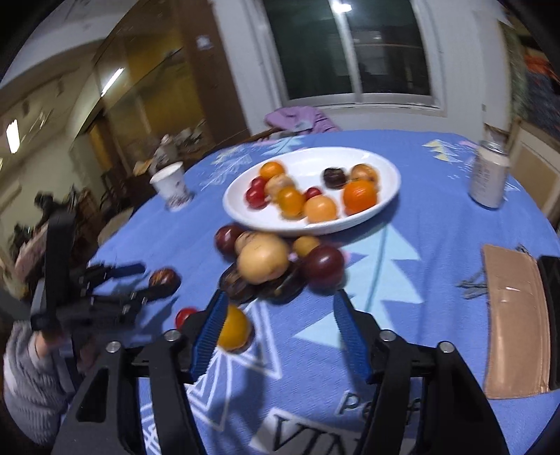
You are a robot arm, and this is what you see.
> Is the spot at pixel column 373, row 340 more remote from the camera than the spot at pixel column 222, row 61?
No
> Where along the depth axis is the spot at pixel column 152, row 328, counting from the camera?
Roughly 0.192 m
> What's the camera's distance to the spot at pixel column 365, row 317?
Roughly 0.083 m
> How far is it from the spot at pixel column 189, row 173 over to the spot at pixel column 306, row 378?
Roughly 0.627 m
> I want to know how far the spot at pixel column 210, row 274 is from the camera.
Roughly 0.241 m
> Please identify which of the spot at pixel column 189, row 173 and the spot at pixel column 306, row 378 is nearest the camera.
The spot at pixel column 306, row 378
